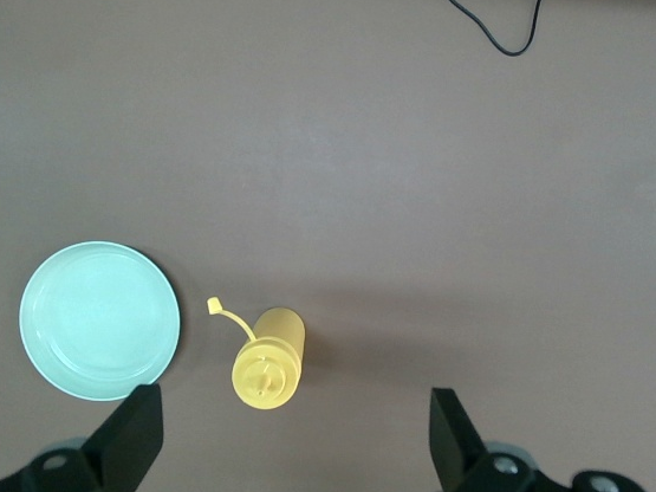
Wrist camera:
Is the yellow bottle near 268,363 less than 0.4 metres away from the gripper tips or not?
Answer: yes
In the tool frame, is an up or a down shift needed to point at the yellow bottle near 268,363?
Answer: down
